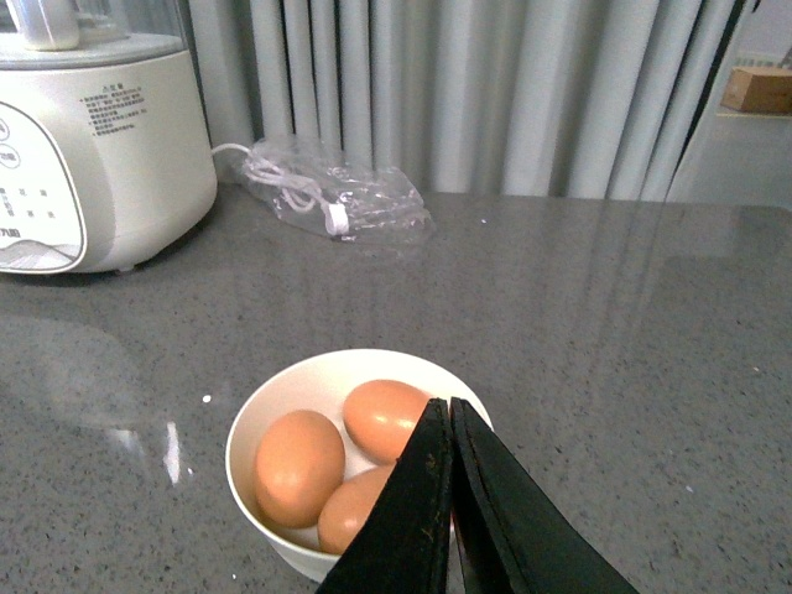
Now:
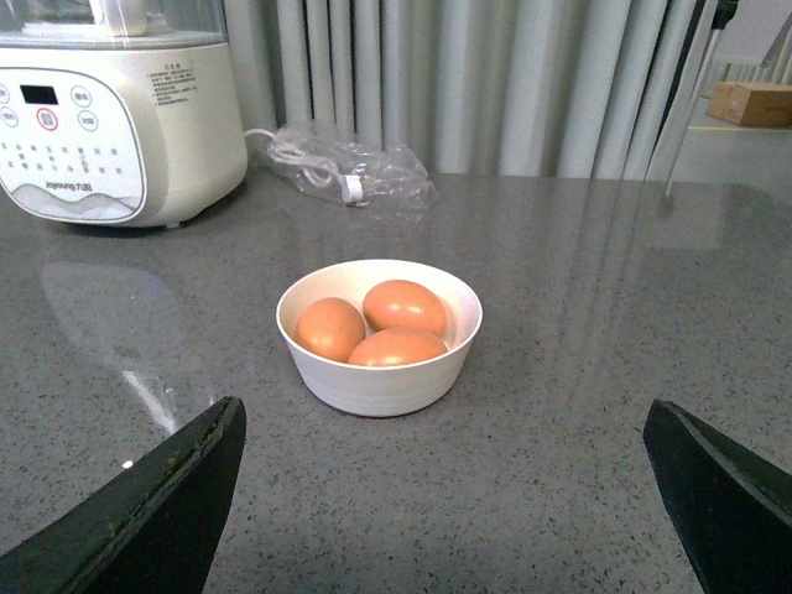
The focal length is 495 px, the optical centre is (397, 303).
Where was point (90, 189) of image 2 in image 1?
[18, 236]
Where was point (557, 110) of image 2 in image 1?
[569, 123]
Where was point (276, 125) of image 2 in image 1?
[252, 138]
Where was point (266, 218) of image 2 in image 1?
[237, 256]
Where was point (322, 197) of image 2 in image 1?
[303, 227]
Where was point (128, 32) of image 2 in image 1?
[56, 45]
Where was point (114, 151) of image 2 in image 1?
[43, 192]
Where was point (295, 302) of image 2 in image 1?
[252, 423]
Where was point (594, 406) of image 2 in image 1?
[638, 562]
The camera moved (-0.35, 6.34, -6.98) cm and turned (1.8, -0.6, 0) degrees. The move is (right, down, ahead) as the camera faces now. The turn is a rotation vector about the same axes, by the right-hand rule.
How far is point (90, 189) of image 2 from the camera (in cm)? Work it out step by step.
In image 1: (18, 236)
Lens distortion: small
With the camera's turn undone = (18, 236) rotated by (-1.8, 0.6, 0) degrees = (28, 252)
Shift in y = 252 - 189 = 63 px
Pixels from centre = 252 - 303 = -51 px
Depth = (focal length * move down - pixels from centre * move ahead) / shift = (495 * 6.34 - (-51) * (-6.98)) / 63 = (3138.3 - 355.98) / 63 = 2782.32 / 63 = 44.2 cm
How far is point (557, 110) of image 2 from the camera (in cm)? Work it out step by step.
In image 1: (569, 123)
Lens distortion: small
With the camera's turn undone = (569, 123) rotated by (-1.8, 0.6, 0) degrees = (573, 140)
Shift in y = 140 - 110 = 30 px
Pixels from centre = 140 - 303 = -163 px
Depth = (focal length * move down - pixels from centre * move ahead) / shift = (495 * 6.34 - (-163) * (-6.98)) / 30 = (3138.3 - 1137.74) / 30 = 2000.56 / 30 = 66.7 cm
